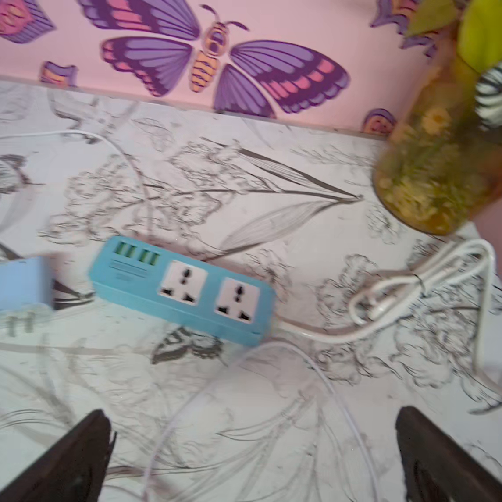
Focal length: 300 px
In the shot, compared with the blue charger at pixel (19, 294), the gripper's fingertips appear lower.
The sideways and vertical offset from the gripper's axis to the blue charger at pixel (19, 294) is 18.8 cm left and 4.1 cm down.
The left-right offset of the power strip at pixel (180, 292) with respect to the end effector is 6.4 cm left.
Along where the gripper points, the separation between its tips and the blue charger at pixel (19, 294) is 13.5 cm.
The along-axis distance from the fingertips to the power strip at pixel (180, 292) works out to 15.3 cm.
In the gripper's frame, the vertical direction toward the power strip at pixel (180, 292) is down.
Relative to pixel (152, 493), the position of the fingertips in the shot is higher.
